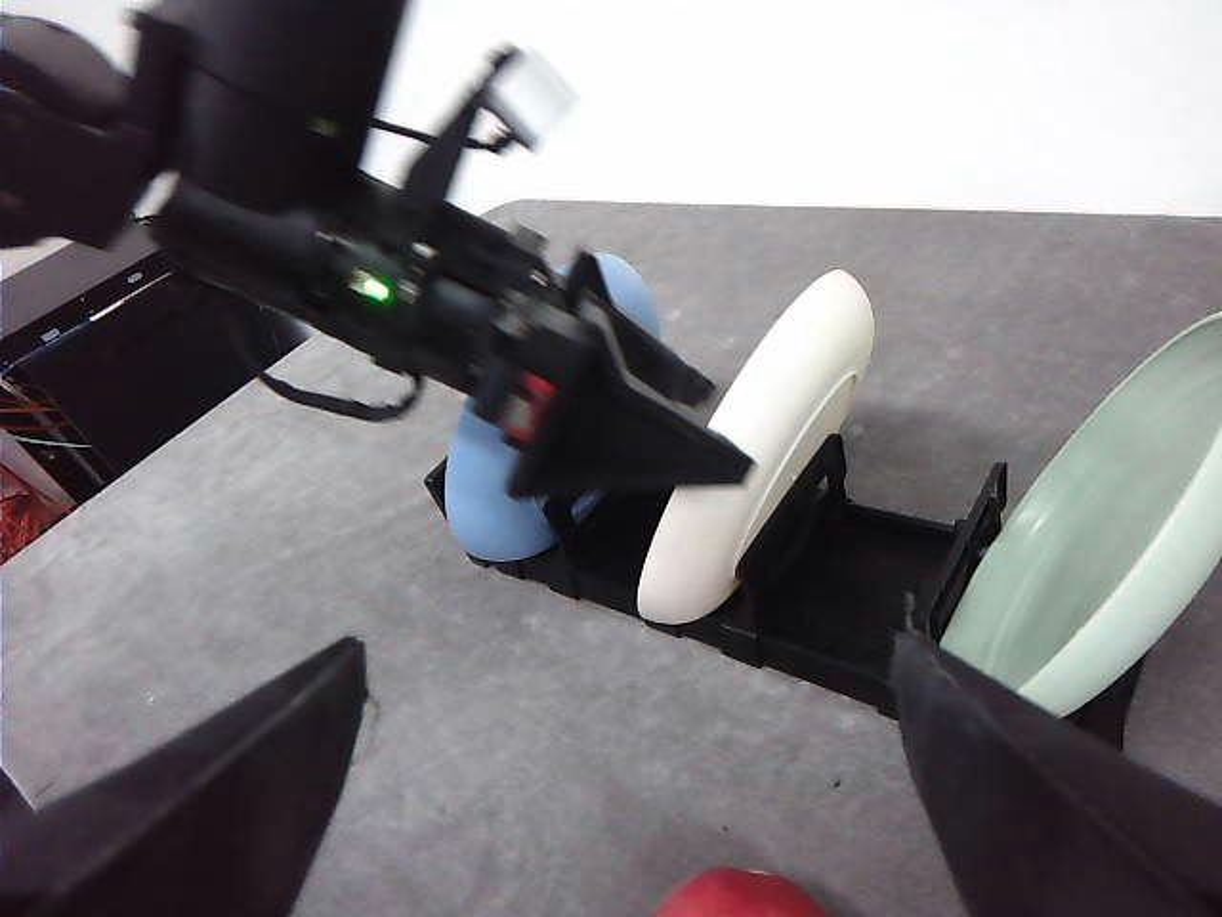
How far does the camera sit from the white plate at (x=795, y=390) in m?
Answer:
0.321
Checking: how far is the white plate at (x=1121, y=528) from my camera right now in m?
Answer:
0.374
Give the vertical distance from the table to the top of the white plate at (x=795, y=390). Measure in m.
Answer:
0.200
